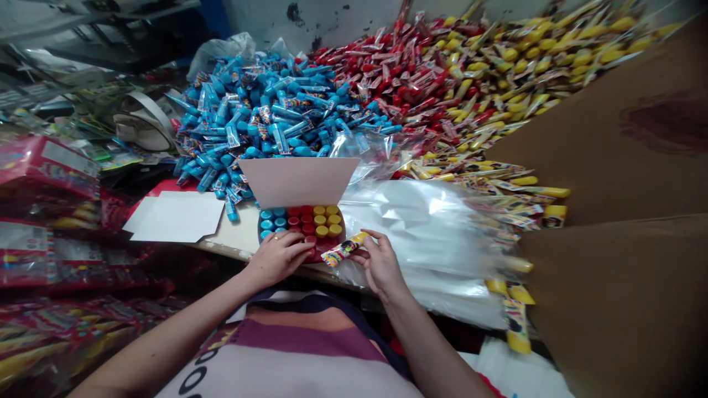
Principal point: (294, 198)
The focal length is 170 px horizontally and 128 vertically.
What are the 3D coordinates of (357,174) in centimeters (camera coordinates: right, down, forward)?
(17.2, -8.7, 47.2)

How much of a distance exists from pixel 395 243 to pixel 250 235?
1.201 feet

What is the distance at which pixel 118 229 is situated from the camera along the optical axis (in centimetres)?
45.8

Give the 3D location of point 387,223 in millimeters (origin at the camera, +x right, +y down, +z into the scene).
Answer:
(228, 80, 428)

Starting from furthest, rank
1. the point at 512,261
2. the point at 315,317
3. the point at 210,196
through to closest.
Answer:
the point at 210,196, the point at 512,261, the point at 315,317

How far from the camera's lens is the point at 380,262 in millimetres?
272

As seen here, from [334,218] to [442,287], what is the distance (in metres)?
0.281

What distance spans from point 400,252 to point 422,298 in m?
0.122

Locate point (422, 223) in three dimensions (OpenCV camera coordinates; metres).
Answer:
(0.303, 0.079, 0.410)

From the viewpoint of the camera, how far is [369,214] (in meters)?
0.448

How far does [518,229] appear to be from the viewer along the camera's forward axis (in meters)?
0.384

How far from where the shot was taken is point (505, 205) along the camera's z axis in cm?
40.8

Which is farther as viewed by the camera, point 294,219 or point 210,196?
point 210,196

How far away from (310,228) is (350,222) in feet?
0.459

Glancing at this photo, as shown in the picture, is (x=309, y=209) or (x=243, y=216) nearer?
(x=309, y=209)

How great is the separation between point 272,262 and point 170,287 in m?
0.565

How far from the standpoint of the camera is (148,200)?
0.498 m

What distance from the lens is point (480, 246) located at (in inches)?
14.37

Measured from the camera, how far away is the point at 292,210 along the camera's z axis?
0.393 meters

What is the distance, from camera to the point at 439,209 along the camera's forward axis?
1.369 ft

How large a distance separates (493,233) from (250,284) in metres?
0.511

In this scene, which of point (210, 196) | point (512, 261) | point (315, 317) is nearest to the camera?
point (315, 317)
